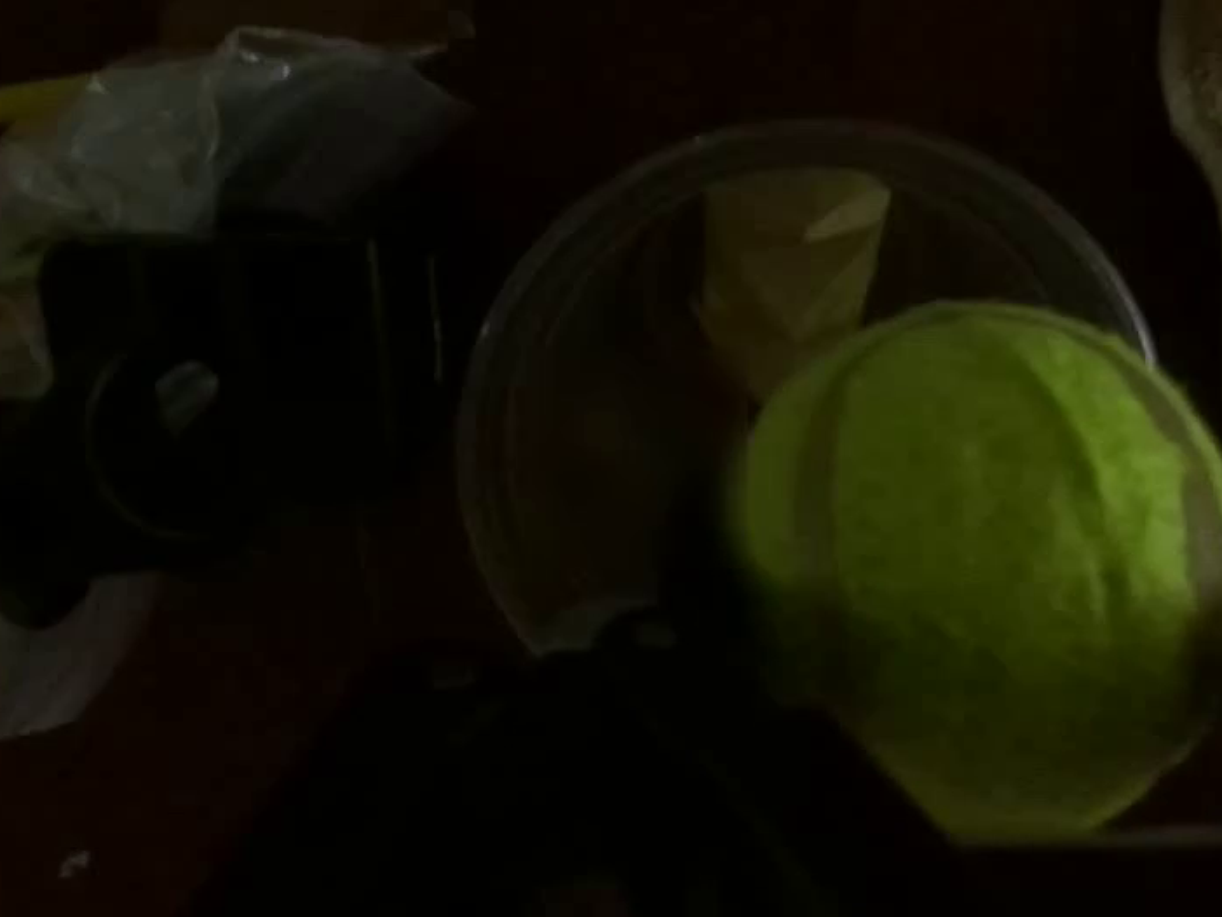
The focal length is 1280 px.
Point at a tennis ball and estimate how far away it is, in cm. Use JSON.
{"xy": [985, 527], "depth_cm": 13.5}
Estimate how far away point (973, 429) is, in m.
0.14
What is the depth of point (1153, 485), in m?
0.14
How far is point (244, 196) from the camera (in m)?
0.22
